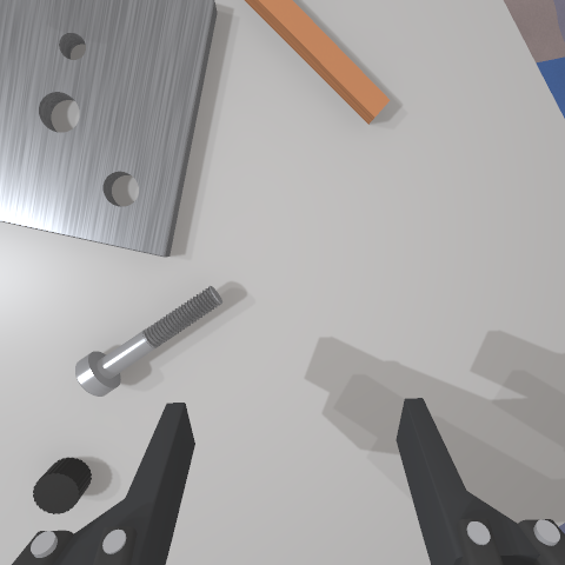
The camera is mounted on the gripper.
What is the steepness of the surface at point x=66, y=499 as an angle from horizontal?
0 degrees.

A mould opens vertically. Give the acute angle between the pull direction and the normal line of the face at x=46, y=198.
0 degrees.

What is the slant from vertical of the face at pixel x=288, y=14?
90 degrees.

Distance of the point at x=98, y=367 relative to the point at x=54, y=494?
63 millimetres.

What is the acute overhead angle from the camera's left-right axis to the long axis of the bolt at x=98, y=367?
34 degrees.

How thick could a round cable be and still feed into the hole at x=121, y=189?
15 millimetres.

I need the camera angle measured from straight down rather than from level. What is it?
7 degrees.

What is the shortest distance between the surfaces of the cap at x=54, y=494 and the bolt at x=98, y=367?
39 millimetres.

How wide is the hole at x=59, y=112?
16 millimetres.

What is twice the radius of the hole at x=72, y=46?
10 millimetres.

